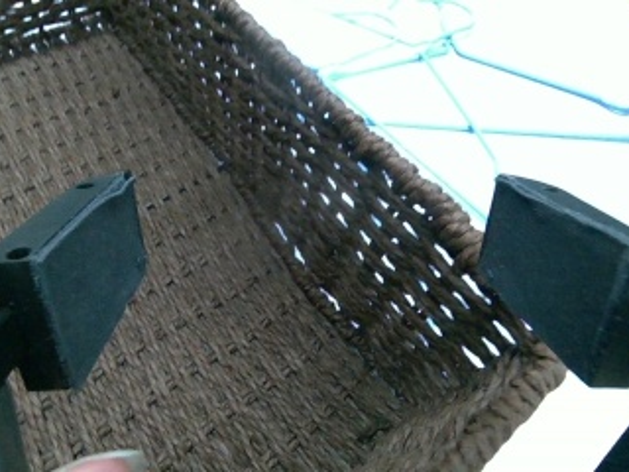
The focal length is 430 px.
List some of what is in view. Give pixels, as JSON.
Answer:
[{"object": "hangers", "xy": [462, 89]}]

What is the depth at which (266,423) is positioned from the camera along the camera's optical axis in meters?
0.201

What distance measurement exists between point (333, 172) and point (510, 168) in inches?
8.32

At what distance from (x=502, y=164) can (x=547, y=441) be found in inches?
7.64

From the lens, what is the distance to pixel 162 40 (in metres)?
0.265

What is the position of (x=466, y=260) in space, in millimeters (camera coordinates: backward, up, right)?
(-132, -7, 46)

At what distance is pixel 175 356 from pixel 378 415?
104mm

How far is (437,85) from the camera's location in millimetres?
372

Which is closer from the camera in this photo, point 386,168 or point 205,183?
point 386,168

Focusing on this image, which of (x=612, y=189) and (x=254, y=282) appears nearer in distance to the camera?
(x=254, y=282)

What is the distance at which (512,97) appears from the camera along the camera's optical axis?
380mm

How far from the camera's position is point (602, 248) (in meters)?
0.072

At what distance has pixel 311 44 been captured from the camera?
374 mm

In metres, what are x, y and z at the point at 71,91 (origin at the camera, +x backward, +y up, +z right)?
(-0.295, 0.104, -0.175)

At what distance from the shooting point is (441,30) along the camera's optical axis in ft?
1.375

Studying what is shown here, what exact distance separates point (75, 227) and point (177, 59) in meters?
0.221

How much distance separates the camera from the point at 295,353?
0.221m

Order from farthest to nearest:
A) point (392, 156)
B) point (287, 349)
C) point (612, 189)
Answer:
1. point (612, 189)
2. point (287, 349)
3. point (392, 156)
